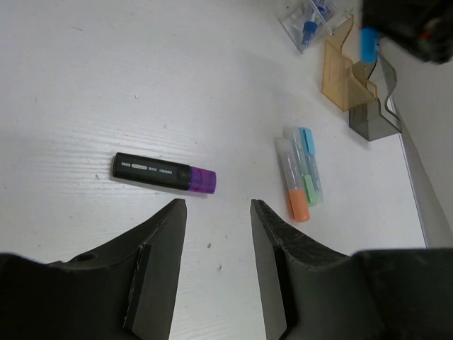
the purple-tipped marker at column 146, row 170_width (inches) = 1.0
the purple-tipped marker at column 146, row 170 len (inches) = 4.1
